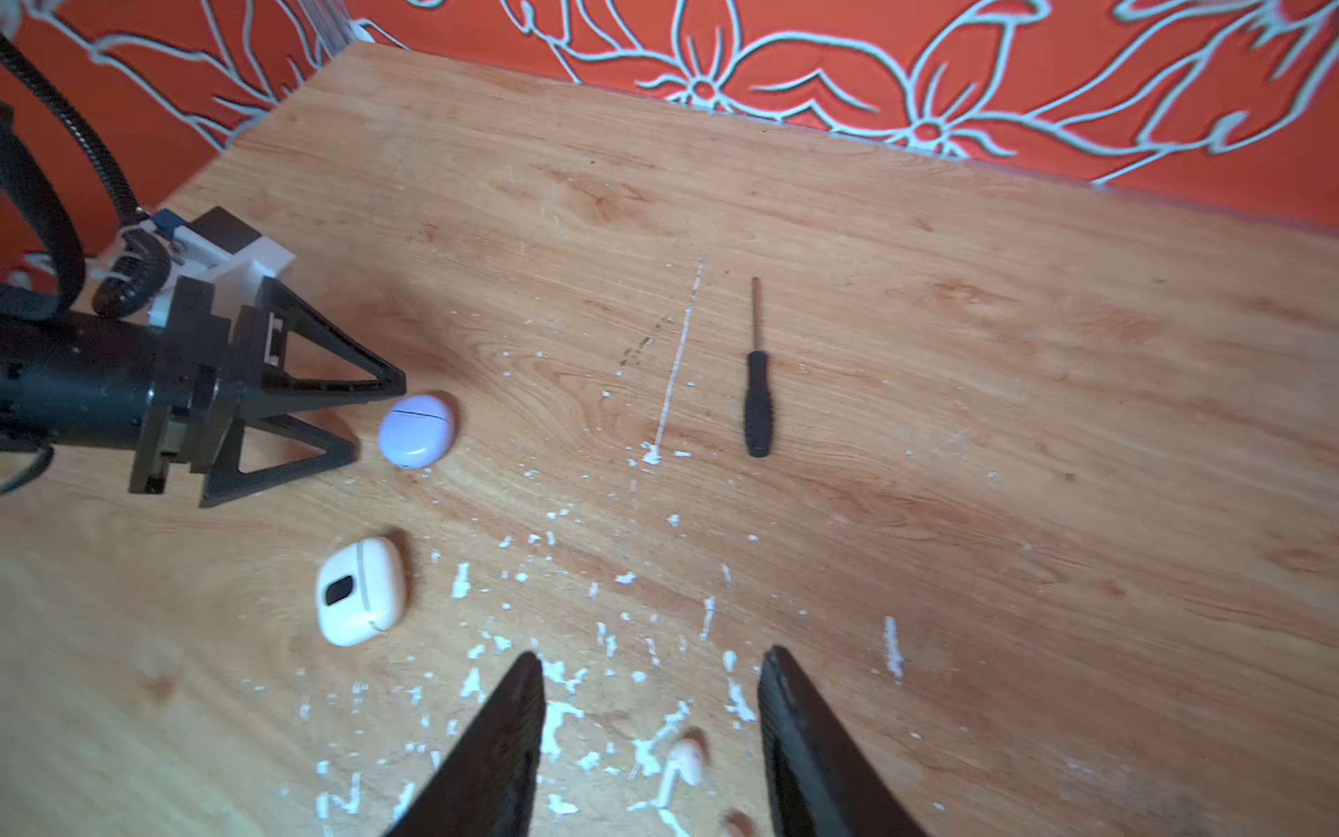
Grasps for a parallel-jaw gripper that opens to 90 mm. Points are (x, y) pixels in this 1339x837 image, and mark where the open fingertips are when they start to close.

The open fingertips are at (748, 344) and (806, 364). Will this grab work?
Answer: No

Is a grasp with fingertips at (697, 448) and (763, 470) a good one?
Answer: No

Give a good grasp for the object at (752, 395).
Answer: [[728, 404], [785, 407]]

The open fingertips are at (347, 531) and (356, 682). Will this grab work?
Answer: Yes

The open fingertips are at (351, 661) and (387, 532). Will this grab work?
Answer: Yes

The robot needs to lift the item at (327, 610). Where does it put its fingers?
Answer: [[315, 619], [424, 568]]

